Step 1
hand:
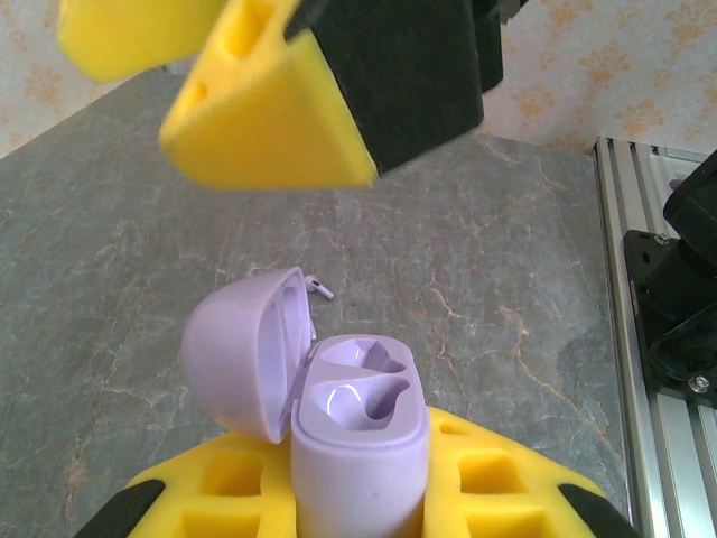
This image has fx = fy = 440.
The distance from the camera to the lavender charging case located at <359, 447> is 5.5 cm.
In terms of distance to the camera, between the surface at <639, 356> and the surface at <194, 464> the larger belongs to the surface at <639, 356>.
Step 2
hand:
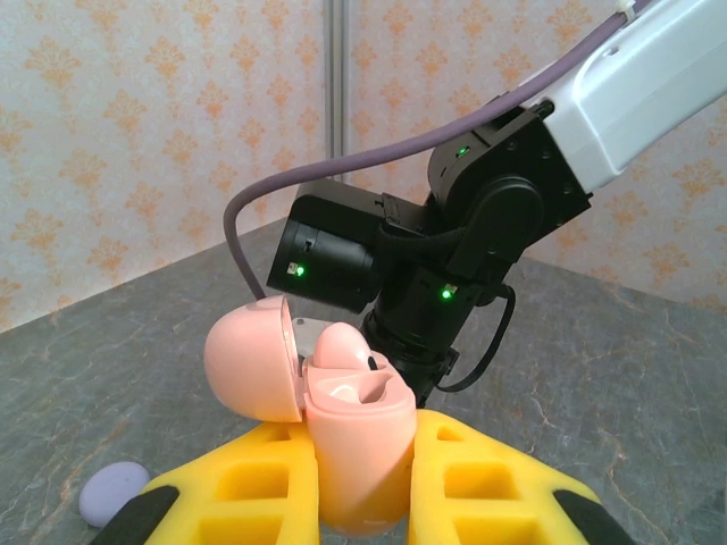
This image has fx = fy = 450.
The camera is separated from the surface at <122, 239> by 64.4 cm.
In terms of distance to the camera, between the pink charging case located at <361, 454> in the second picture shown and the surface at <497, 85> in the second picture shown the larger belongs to the surface at <497, 85> in the second picture shown.
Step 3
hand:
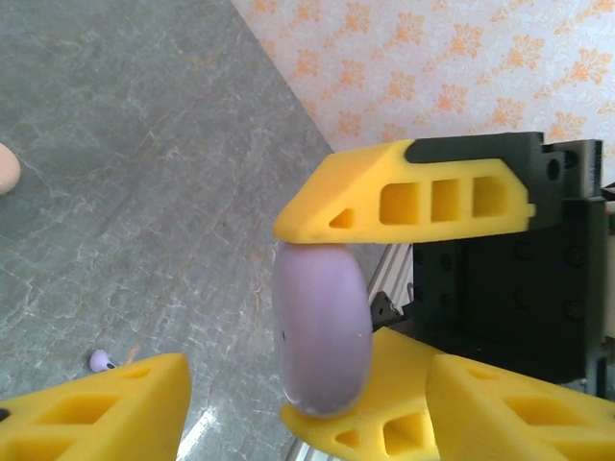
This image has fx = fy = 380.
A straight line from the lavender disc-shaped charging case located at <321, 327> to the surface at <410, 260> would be 74.9 cm long.
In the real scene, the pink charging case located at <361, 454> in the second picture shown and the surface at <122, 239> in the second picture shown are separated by 67.1 cm, point to point.
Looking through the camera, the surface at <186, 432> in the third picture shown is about 32.7 cm away.
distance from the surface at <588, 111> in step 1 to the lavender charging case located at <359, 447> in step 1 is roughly 68.9 cm
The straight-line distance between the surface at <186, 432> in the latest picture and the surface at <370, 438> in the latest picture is 28.5 cm.
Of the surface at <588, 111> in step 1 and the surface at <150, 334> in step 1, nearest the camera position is the surface at <150, 334> in step 1.
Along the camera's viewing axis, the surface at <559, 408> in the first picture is 33.8 cm out.
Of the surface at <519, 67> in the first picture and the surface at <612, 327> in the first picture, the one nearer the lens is the surface at <612, 327> in the first picture.
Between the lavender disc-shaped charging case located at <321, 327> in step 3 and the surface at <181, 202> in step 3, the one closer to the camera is the lavender disc-shaped charging case located at <321, 327> in step 3.
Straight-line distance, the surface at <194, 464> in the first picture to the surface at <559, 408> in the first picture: 33.7 cm.
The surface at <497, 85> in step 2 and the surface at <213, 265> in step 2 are 53.0 cm apart.
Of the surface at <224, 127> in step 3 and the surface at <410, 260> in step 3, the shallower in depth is the surface at <224, 127> in step 3.
